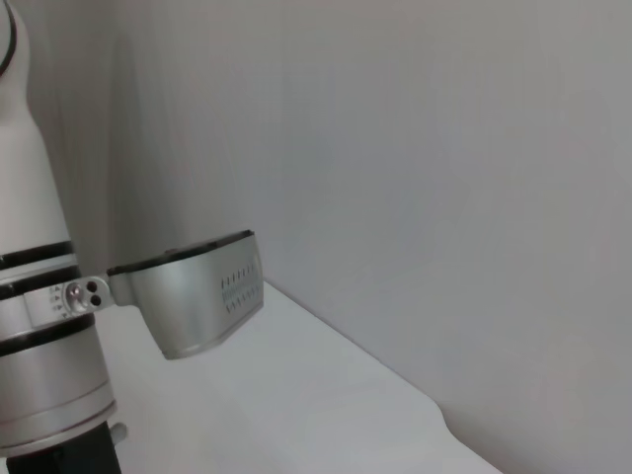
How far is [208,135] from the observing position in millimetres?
847

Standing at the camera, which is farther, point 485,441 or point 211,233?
point 211,233

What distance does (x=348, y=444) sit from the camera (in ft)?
1.69

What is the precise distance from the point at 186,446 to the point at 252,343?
0.17 metres

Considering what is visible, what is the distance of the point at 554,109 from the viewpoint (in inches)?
16.58

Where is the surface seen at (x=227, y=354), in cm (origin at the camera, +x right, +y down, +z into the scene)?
(-10.2, 12.4, 64.4)

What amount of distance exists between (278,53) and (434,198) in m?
0.27

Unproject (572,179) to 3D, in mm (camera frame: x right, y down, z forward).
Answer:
(175, -42, 424)

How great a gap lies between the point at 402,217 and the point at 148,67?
570 millimetres

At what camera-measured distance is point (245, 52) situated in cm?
72.7

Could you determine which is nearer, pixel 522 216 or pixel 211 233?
pixel 522 216

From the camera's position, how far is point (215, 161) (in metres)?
0.85

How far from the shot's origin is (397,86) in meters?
0.54

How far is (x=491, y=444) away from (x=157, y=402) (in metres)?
0.31

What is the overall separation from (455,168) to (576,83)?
0.412ft

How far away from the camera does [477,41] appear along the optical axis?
458 mm

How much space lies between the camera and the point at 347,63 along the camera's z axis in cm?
58.4

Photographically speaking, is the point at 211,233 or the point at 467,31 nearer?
the point at 467,31

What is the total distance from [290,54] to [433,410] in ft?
1.30

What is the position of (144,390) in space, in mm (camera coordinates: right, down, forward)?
(-172, 147, 582)

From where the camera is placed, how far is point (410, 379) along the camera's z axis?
60.2cm
